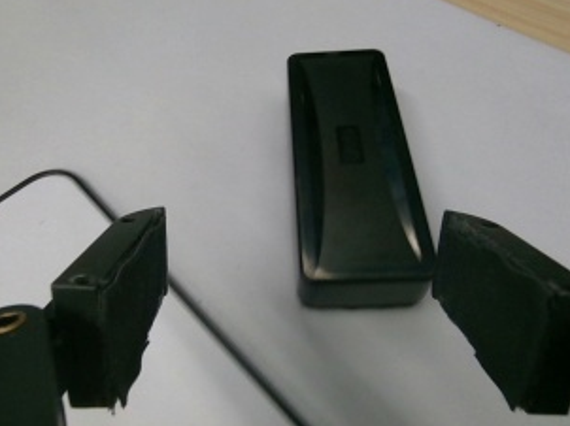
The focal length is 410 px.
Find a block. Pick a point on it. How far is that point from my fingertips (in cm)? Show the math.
Where the fingertips would meet: pixel (291, 234), depth ≈ 11.2 cm
Block: pixel (355, 176), depth ≈ 15.8 cm
Forward = object depth - fingertip depth = 15.8 - 11.2 = 4.6 cm
Right of the fingertips ≈ 2.8 cm
Down from the fingertips ≈ -1.9 cm
Total distance = √(forward² + right² + down²) = √(4.6² + 2.8² + (-1.9)²) = 5.7 cm
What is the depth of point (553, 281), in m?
0.065
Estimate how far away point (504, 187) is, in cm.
18.1
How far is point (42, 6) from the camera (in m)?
0.292
